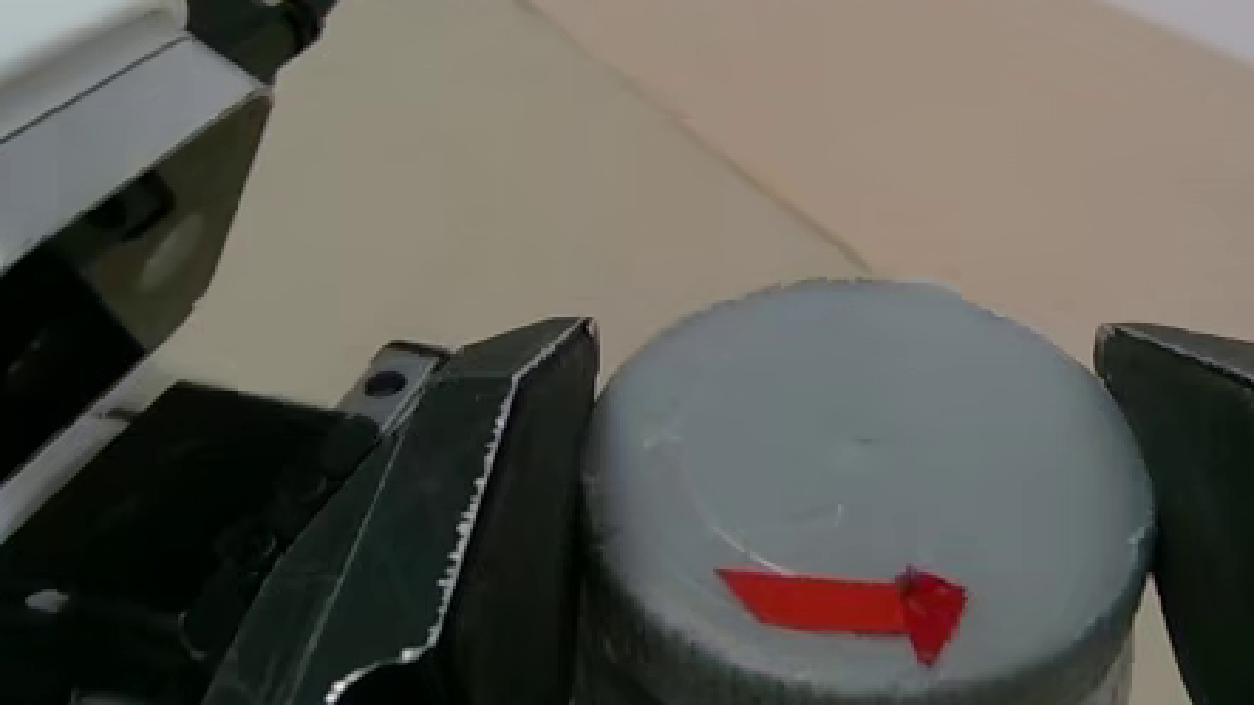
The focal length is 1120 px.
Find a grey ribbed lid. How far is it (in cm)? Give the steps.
Position in the image: (867, 479)
Edge pixels: (590, 528), (1147, 528)
Size in pixels = 1147 - 590 = 557 px
Physical size ≈ 4.1 cm
Distance = focal length · physical size / size in pixels = 1120 · 4.1 / 557 = 8.2 cm
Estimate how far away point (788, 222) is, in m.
0.458
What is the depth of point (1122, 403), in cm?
9.7
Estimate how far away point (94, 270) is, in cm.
11.3
